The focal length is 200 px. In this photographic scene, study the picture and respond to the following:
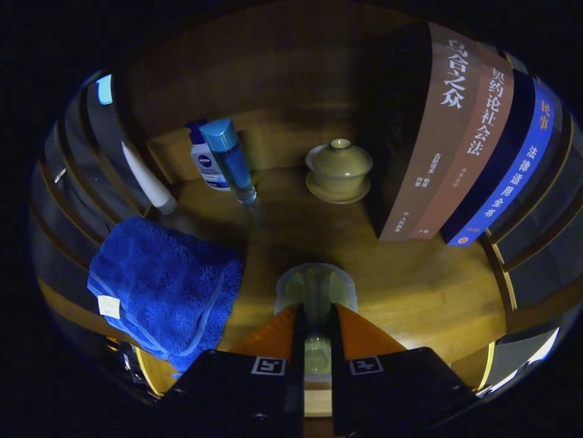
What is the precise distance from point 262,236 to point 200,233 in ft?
0.313

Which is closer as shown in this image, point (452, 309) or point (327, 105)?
point (452, 309)

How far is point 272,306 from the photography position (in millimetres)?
181

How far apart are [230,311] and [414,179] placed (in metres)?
0.220

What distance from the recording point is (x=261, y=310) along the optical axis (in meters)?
0.180

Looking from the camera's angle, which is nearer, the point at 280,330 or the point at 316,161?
the point at 280,330

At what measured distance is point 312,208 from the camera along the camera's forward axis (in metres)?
0.253

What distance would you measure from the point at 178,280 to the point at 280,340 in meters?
0.117

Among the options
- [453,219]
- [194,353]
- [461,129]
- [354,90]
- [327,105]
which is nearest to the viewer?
[461,129]

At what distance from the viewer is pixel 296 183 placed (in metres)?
0.286

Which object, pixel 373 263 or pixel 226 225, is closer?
pixel 373 263

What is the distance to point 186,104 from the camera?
0.204m

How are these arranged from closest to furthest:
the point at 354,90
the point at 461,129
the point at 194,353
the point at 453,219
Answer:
the point at 461,129 → the point at 194,353 → the point at 453,219 → the point at 354,90

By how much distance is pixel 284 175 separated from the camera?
0.990 feet

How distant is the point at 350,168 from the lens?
8.03 inches

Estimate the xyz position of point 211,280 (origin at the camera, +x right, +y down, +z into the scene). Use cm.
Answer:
(-7.2, 6.0, 15.7)

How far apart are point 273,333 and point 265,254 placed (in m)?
0.137

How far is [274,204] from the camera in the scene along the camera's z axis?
0.878 feet

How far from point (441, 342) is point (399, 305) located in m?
0.074

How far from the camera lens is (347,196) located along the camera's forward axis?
0.765 ft

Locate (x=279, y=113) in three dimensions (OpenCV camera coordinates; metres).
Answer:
(-0.020, -0.159, 0.228)

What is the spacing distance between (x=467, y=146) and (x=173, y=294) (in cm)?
26.8

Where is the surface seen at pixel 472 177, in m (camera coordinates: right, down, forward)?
(0.146, -0.043, 0.110)
